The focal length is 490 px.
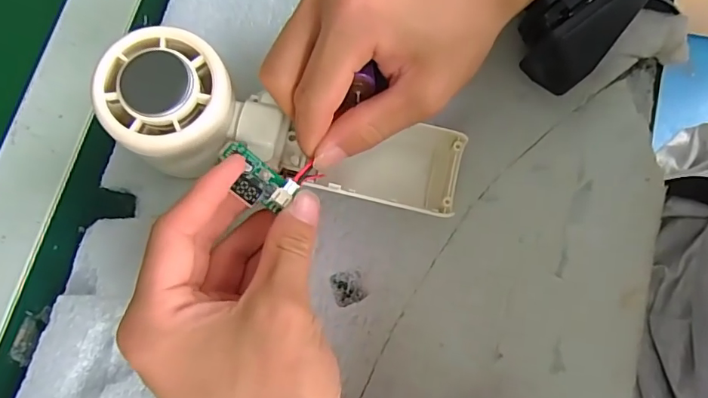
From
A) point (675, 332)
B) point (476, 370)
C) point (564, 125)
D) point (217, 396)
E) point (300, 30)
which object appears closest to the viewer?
point (217, 396)

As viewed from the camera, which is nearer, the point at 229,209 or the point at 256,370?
the point at 256,370

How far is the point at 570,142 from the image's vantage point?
0.857 ft

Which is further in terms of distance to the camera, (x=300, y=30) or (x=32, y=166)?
(x=32, y=166)

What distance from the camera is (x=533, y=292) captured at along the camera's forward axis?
0.24 m

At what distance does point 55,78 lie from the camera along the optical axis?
27.6 centimetres

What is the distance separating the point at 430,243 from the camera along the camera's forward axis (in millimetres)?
251

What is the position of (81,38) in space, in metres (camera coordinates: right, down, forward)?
(-0.154, -0.091, 0.280)

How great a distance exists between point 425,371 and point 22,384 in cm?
19.1

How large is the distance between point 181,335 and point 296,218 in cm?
6.3

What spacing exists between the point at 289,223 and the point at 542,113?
15.3 centimetres

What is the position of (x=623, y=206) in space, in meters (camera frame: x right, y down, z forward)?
(0.138, 0.004, 0.251)

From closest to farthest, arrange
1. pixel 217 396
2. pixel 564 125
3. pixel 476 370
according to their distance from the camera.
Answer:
1. pixel 217 396
2. pixel 476 370
3. pixel 564 125

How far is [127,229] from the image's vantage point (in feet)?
0.81

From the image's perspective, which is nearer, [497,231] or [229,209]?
[229,209]

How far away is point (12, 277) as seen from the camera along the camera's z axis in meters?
0.26

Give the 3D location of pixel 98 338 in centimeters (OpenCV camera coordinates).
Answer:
(-12.4, 6.8, 24.0)

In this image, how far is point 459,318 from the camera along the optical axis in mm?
242

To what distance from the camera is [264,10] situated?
27.6 centimetres

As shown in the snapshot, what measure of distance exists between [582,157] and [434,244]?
0.09 metres

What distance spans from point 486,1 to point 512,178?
0.295 feet

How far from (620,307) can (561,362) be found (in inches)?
1.57

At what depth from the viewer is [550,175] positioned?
0.26m
